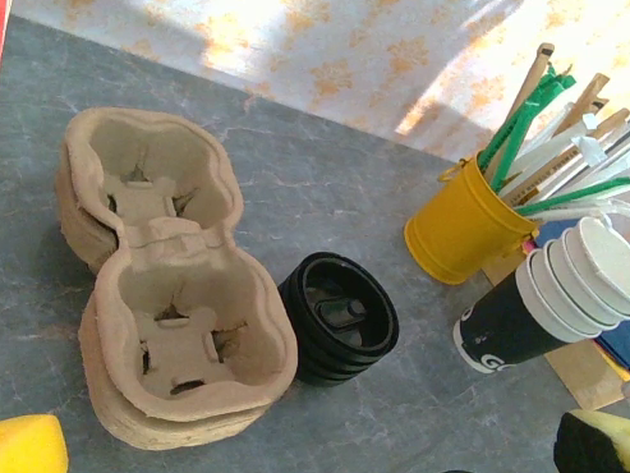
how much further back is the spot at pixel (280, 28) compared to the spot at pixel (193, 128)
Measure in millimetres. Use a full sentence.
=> The front-to-back separation from the spot at pixel (193, 128) back to the spot at pixel (280, 28) is 193 mm.
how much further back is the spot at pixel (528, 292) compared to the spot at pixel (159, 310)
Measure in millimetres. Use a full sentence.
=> The front-to-back separation from the spot at pixel (159, 310) back to the spot at pixel (528, 292) is 127 mm.
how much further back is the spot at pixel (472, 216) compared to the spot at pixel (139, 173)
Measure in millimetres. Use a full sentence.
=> The front-to-back separation from the spot at pixel (139, 173) back to the spot at pixel (472, 216) is 137 mm.
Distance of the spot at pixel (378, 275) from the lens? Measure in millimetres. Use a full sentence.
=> In camera coordinates, the spot at pixel (378, 275) has a depth of 498 mm.
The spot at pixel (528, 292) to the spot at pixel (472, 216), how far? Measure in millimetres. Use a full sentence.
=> Taking depth into account, the spot at pixel (528, 292) and the spot at pixel (472, 216) are 97 mm apart.
